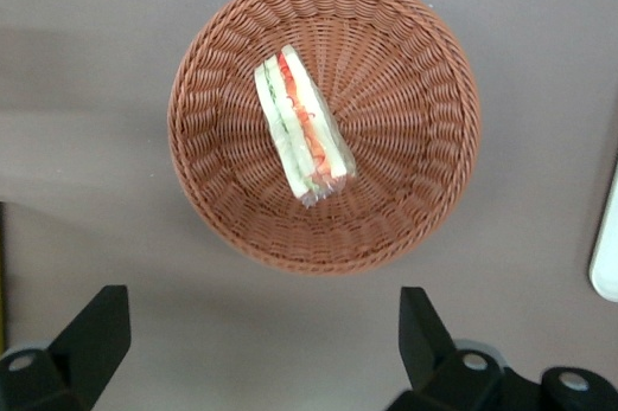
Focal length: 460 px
> Distance of the basket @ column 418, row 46 from the gripper fingertips? Roughly is fine. Tell me briefly.
I estimate 33 cm.
